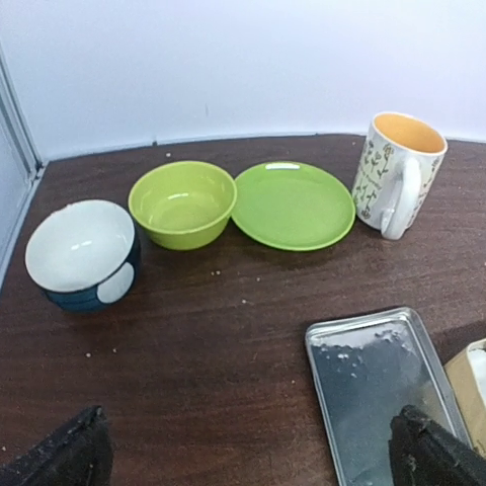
Is the green bowl near x=181, y=201 narrow enough for the fingers, given they open to 200 mm? (Y/N)

Y

Which side of the image would the blue bowl near x=82, y=253 move toward on its way to the green bowl near x=181, y=201, the left or the right?

right

